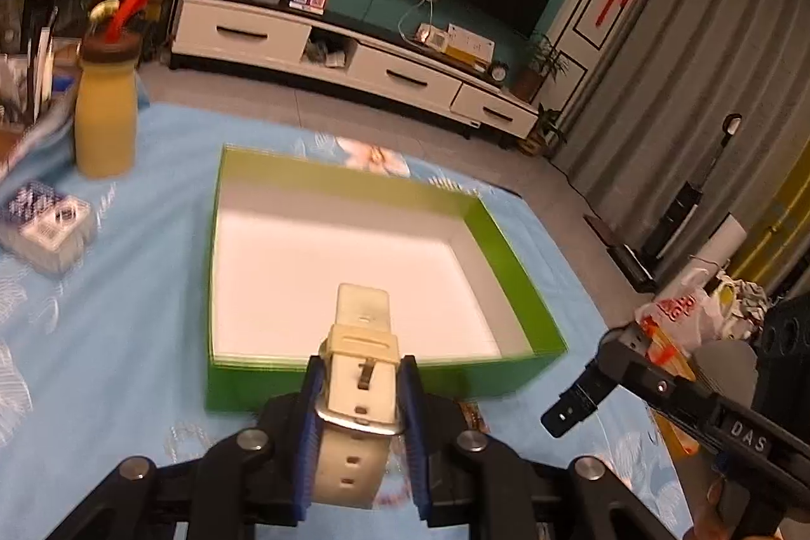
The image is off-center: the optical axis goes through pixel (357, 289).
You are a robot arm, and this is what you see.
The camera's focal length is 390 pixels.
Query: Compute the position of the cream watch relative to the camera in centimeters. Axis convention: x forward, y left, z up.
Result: (9.8, 0.0, -3.9)
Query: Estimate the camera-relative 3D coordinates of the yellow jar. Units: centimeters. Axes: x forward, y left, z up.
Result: (27.2, 22.8, 15.8)
